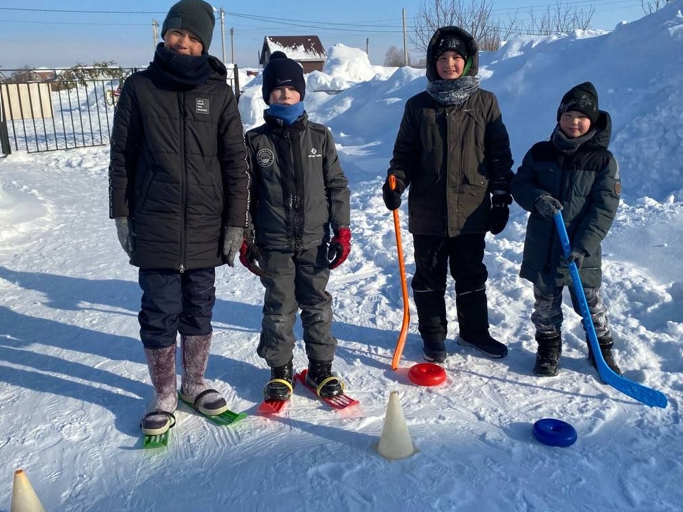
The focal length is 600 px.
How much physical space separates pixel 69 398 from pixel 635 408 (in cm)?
293

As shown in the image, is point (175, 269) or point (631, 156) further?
point (631, 156)

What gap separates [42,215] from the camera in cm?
717

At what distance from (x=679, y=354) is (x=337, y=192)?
6.91ft

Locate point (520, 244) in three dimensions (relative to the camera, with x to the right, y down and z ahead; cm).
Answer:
(155, -10, 519)

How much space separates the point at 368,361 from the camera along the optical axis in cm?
367

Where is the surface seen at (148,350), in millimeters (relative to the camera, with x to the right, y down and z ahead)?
(-952, 464, 2944)

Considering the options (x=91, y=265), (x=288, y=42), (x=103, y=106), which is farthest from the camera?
(x=288, y=42)

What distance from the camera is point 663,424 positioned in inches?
111

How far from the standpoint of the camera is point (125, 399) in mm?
3247

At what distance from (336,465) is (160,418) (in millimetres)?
898

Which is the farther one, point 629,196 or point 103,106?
point 103,106

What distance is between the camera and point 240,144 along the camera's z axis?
2.89m

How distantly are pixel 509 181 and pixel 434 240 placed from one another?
21.4 inches

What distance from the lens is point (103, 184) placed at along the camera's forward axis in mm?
9381

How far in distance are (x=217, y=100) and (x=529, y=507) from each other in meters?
2.19

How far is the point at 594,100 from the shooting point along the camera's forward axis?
313cm

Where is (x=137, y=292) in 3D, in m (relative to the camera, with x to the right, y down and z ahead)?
(-1.68, 0.30, 4.92)

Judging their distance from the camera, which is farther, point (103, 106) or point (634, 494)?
point (103, 106)

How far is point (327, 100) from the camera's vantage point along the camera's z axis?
1594cm

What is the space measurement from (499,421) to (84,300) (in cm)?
337

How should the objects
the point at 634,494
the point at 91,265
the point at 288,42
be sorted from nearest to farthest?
the point at 634,494 < the point at 91,265 < the point at 288,42

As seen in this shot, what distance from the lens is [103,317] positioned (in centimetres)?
440
